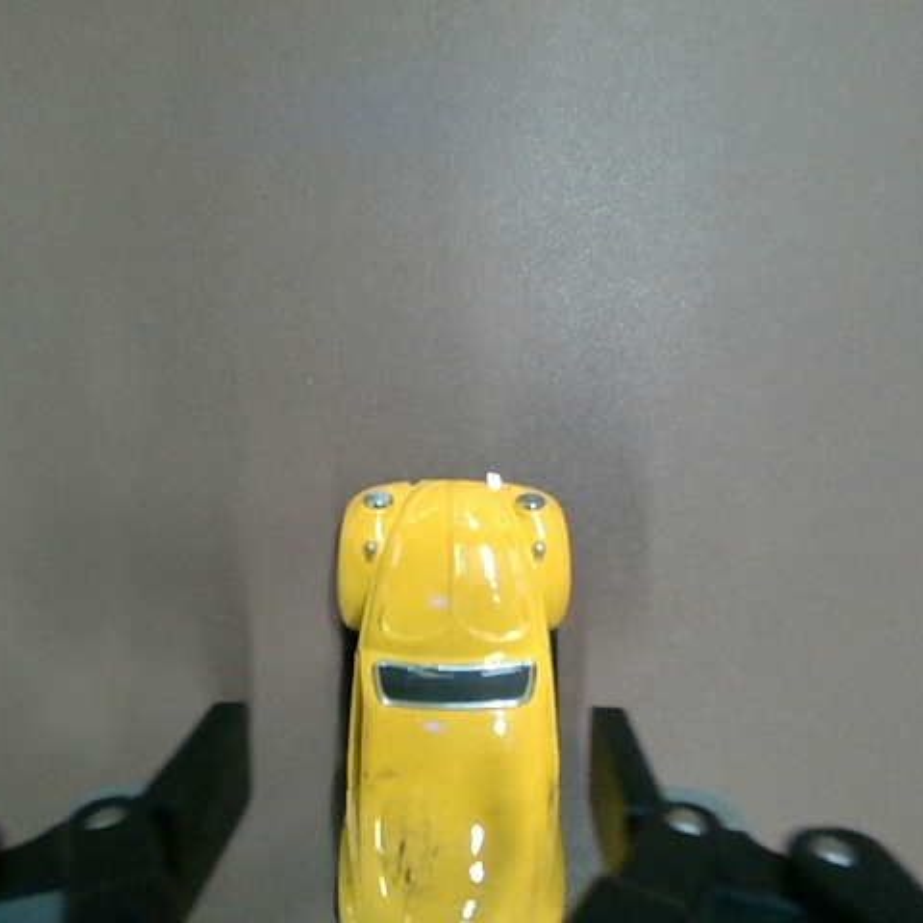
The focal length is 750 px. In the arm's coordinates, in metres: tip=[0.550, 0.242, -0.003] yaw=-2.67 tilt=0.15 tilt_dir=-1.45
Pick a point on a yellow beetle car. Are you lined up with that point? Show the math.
Yellow beetle car: at (452, 741)
Spot straight below the gripper: (425, 735)
Error right in the picture ≈ 0.006 m
Error up in the picture ≈ 0.012 m
Picture right, in the arm's axes = (cos(yaw), sin(yaw)) = (cos(-2.67), sin(-2.67)) = (-0.891, -0.454)
Picture up, in the arm's axes = (-sin(yaw), cos(yaw)) = (0.454, -0.891)
Move = error right * picture right + error up * picture up = 0.006 * (-0.891, -0.454) + 0.012 * (0.454, -0.891) = (0.000, -0.013) m
Target = tip + move = (0.550, 0.242) + (0.000, -0.013) = (0.550, 0.229) m
Distance to move = sqrt(0.000^2 + (-0.013)^2) = 0.013 m
Lined up (within 0.02 m)? 0.013 < 0.02, so yes
